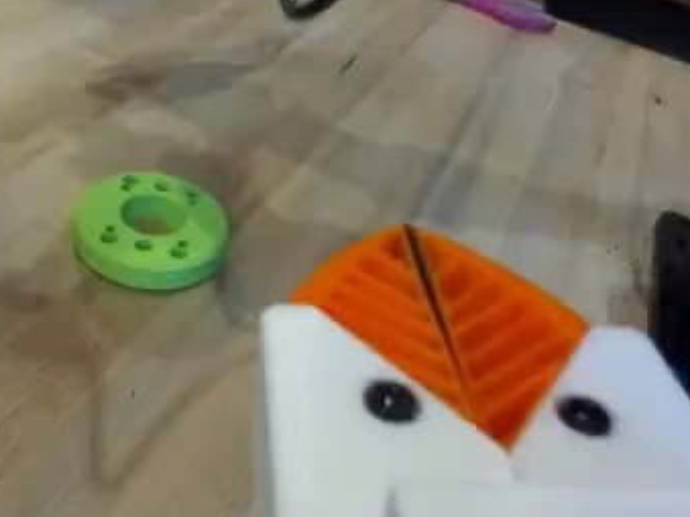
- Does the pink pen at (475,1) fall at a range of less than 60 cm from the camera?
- Nope
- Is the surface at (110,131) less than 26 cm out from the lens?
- Nope
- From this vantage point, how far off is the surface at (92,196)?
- About 40.6 cm
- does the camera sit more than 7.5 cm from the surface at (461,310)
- Yep
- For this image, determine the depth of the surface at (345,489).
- About 10.3 cm
